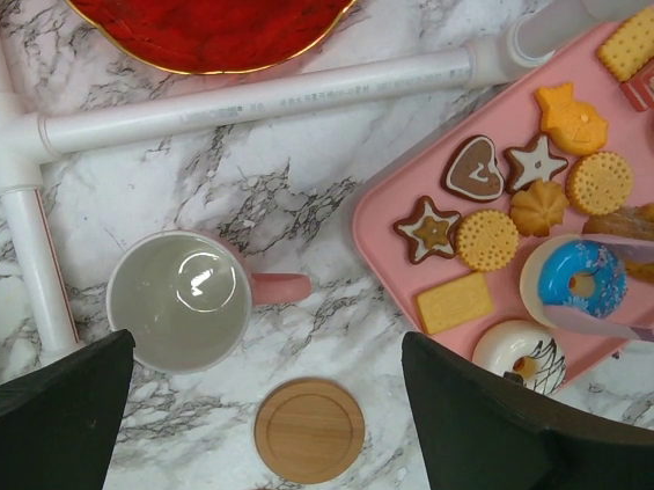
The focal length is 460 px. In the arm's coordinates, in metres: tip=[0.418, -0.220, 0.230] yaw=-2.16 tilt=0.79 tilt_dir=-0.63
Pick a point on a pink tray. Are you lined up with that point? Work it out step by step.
Pink tray: pixel (508, 121)
Spot straight below the gripper: (268, 298)
Offset right in the image ≈ 0.183 m
Offset up in the image ≈ 0.124 m
Image right, in the arm's axes = (cos(yaw), sin(yaw)) = (cos(-2.16), sin(-2.16)) = (-0.556, -0.831)
Image up, in the arm's axes = (-sin(yaw), cos(yaw)) = (0.831, -0.556)
Move = offset right × image right + offset up × image up = 0.183 × (-0.556, -0.831) + 0.124 × (0.831, -0.556) = (0.001, -0.221) m
Goal = tip + move = (0.418, -0.220) + (0.001, -0.221) = (0.419, -0.441) m
Length of the move = √(0.001² + (-0.221)²) = 0.221 m
Lined up (within 0.02 m)? 0.221 ≥ 0.02, so no
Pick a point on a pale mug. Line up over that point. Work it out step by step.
Pale mug: pixel (184, 292)
Spot straight below the gripper: (268, 298)
Offset right in the image ≈ -0.064 m
Offset up in the image ≈ -0.005 m
Image right, in the arm's axes = (cos(yaw), sin(yaw)) = (cos(-2.16), sin(-2.16)) = (-0.556, -0.831)
Image up, in the arm's axes = (-sin(yaw), cos(yaw)) = (0.831, -0.556)
Move = offset right × image right + offset up × image up = -0.064 × (-0.556, -0.831) + (-0.005) × (0.831, -0.556) = (0.031, 0.056) m
Goal = tip + move = (0.418, -0.220) + (0.031, 0.056) = (0.449, -0.164) m
Length of the move = √(0.031² + 0.056²) = 0.064 m
Lined up before the move (within 0.02 m)? 0.064 ≥ 0.02, so no
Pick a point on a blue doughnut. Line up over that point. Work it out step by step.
Blue doughnut: pixel (578, 257)
Spot straight below the gripper: (268, 298)
Offset right in the image ≈ 0.224 m
Offset up in the image ≈ 0.021 m
Image right, in the arm's axes = (cos(yaw), sin(yaw)) = (cos(-2.16), sin(-2.16)) = (-0.556, -0.831)
Image up, in the arm's axes = (-sin(yaw), cos(yaw)) = (0.831, -0.556)
Move = offset right × image right + offset up × image up = 0.224 × (-0.556, -0.831) + 0.021 × (0.831, -0.556) = (-0.107, -0.198) m
Goal = tip + move = (0.418, -0.220) + (-0.107, -0.198) = (0.311, -0.418) m
Length of the move = √((-0.107)² + (-0.198)²) = 0.225 m
Lined up before the move (within 0.02 m)? 0.225 ≥ 0.02, so no
